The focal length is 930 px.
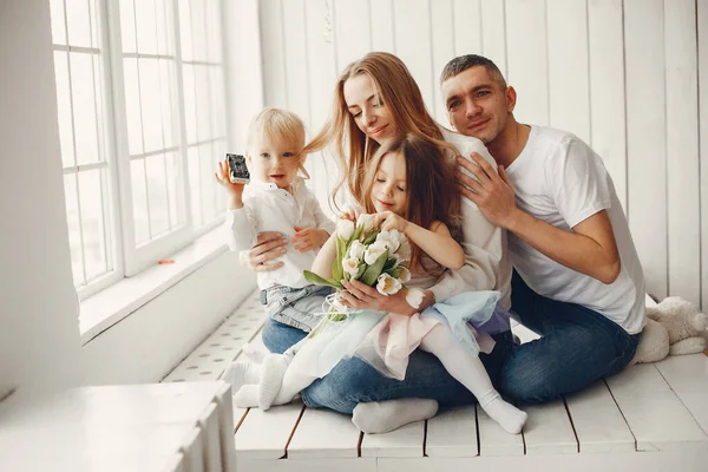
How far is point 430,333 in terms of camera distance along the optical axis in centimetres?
269

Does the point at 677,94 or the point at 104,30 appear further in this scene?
the point at 677,94

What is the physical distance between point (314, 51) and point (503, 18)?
111 centimetres

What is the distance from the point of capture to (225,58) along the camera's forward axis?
550 cm

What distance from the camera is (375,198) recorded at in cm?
283

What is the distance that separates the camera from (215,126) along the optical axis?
5.36 meters

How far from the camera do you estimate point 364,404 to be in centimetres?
270

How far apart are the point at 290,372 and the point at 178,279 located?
3.90ft

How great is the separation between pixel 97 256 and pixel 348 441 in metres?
1.38

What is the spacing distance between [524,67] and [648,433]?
306 centimetres

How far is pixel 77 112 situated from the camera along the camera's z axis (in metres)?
3.31

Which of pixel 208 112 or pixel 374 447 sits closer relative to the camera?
pixel 374 447

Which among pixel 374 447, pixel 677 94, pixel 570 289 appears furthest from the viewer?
pixel 677 94

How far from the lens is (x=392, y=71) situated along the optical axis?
2912 millimetres

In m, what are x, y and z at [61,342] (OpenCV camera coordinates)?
(-0.80, 0.29, 2.55)

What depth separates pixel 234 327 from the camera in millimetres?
4383

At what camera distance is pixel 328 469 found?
2.59 m

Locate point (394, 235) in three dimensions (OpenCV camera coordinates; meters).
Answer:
(0.12, 0.00, 2.63)

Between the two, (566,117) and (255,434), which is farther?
(566,117)

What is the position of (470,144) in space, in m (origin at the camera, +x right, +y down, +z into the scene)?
(0.36, -0.28, 2.90)

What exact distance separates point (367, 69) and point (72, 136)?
1112 millimetres

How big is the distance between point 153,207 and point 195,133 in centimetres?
89

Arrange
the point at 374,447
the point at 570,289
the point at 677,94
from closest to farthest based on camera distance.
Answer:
the point at 374,447 → the point at 570,289 → the point at 677,94
